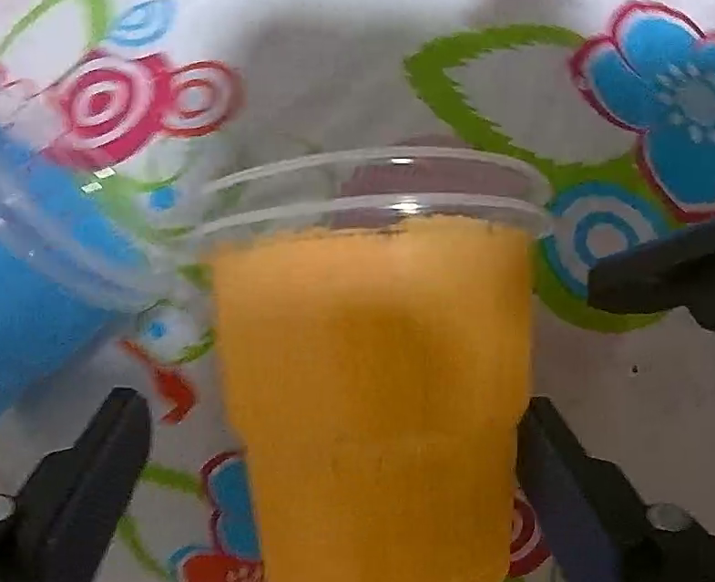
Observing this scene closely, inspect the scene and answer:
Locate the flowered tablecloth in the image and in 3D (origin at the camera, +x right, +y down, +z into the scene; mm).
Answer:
[321,13], at (-12, -97, 179)

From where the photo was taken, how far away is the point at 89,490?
0.08 metres

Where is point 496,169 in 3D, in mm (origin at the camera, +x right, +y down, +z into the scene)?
(42, -35, 160)

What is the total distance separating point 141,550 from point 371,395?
105 millimetres

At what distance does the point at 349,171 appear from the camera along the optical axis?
164 mm

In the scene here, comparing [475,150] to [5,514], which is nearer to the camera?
[5,514]

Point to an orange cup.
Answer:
[374,415]

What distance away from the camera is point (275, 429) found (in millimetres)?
93

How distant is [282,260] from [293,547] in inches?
2.09

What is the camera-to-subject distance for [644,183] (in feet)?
0.51

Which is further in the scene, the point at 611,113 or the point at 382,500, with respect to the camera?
the point at 611,113

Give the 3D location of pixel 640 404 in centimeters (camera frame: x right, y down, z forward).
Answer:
(8.0, 3.3, 14.1)

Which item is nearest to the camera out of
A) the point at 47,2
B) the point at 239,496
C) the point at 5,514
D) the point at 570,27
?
the point at 5,514

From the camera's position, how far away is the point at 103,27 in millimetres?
187

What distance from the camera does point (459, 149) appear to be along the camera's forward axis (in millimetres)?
163

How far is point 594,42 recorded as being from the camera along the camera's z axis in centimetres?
16.8

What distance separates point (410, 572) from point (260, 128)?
13.5 centimetres

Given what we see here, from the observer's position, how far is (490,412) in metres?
0.09

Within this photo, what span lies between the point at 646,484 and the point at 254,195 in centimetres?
14.3
